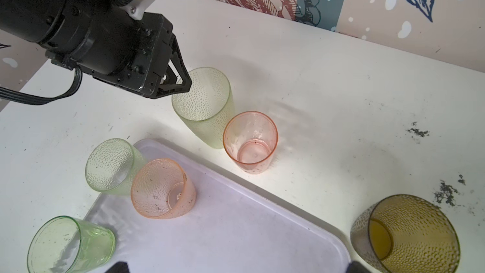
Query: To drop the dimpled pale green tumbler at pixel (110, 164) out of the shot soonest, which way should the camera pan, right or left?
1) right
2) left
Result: 1
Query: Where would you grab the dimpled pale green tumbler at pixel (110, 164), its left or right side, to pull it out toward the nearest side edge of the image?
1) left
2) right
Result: 1
